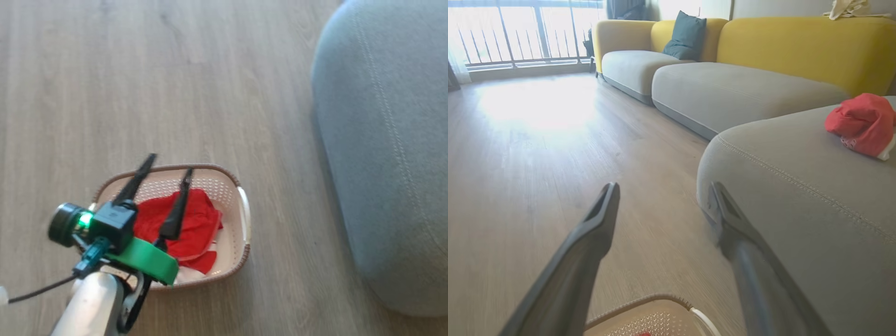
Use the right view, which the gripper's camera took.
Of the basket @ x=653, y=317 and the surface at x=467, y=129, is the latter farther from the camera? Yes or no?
Yes.
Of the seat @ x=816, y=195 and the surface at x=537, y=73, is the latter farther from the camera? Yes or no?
Yes.
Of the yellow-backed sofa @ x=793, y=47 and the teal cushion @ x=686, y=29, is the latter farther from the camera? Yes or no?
Yes.
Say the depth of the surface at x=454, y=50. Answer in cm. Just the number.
224.4
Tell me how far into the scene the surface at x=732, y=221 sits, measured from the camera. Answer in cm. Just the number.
8.1
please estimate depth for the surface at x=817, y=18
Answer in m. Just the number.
1.073
